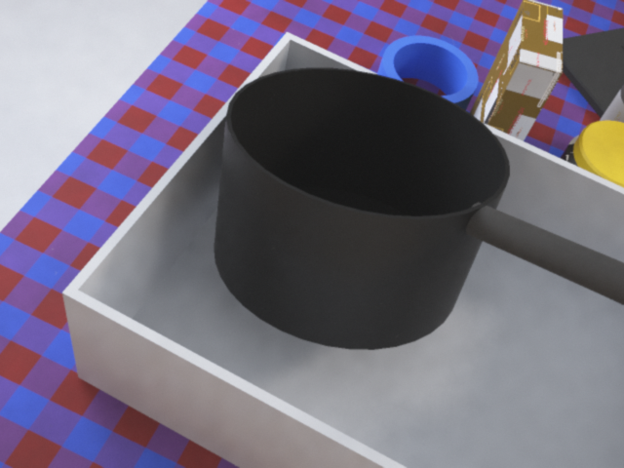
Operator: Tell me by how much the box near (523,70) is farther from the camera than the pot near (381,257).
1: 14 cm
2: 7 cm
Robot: 1: 14 cm
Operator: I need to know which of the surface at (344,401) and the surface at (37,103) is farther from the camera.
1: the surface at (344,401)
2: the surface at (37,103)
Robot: 2: the surface at (37,103)
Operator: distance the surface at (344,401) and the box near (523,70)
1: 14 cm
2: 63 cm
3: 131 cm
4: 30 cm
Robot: 4: 30 cm
